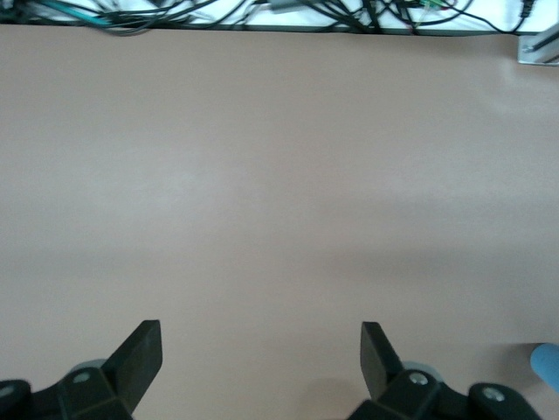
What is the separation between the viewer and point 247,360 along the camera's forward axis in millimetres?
532

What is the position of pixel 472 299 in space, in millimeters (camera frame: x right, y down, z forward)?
(298, 134, 525)

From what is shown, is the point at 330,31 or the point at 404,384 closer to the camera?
the point at 404,384

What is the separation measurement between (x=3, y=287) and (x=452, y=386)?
725 mm

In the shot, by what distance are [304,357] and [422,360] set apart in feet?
0.611

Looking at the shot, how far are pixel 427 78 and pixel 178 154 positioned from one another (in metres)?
0.398

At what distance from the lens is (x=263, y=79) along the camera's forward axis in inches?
20.24

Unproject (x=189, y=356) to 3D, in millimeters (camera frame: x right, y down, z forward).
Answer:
(-147, 225, 532)

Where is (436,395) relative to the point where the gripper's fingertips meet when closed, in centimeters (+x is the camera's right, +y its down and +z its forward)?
(5.6, -0.9, -6.5)

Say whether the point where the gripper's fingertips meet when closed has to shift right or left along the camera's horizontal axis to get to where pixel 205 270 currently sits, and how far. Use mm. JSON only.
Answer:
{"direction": "left", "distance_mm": 109}

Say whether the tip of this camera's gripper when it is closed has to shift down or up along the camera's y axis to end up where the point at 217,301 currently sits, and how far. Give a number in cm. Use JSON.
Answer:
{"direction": "down", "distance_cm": 7.4}

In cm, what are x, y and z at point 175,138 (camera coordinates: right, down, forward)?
(-16.3, -11.5, 51.9)

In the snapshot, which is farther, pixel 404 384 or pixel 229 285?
pixel 229 285

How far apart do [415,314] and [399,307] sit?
2.7cm

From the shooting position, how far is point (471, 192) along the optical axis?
1.703 feet

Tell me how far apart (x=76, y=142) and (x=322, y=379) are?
533mm

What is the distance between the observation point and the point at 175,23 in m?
0.512

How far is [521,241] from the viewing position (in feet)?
1.711

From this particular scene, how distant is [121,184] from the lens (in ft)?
1.712

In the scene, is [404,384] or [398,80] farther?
[398,80]

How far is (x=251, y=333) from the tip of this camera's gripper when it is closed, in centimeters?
38.8

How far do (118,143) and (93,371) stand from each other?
0.478 m

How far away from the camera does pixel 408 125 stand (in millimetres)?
516

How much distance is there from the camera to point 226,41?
51.2cm

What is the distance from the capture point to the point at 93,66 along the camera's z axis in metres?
0.515
